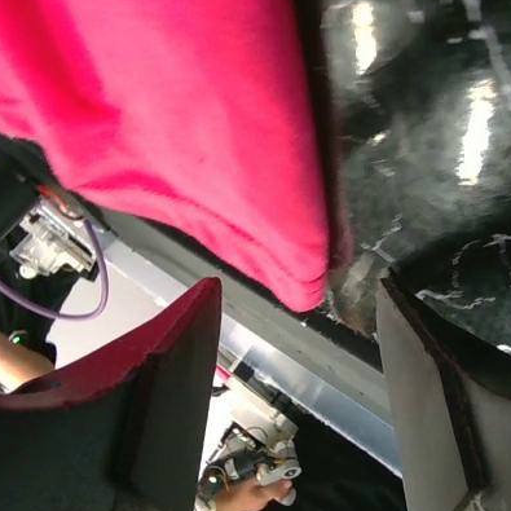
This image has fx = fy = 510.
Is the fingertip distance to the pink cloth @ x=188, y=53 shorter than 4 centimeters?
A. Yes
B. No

B. No

